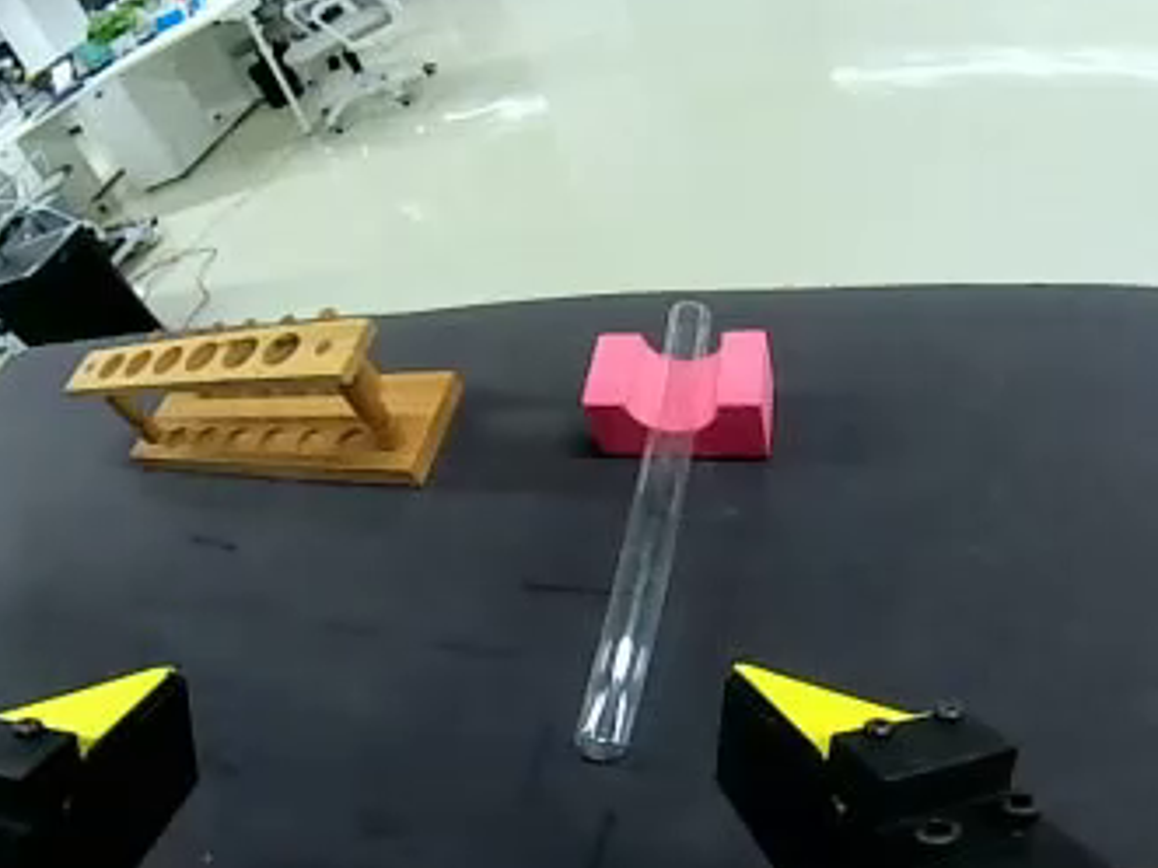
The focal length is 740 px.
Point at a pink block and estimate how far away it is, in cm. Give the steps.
Position in the image: (718, 400)
Endpoints: (585, 393), (771, 393)
Apparent span = 771 − 585 = 186 px
True span ≈ 8.0 cm
Distance from the camera = focal length × true span ÷ apparent span = 740 × 8.0 ÷ 186 = 31.8 cm
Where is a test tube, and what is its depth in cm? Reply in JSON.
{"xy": [655, 505], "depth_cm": 30.3}
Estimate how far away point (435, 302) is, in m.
1.93
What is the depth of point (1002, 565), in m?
0.23
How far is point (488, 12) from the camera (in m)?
3.60
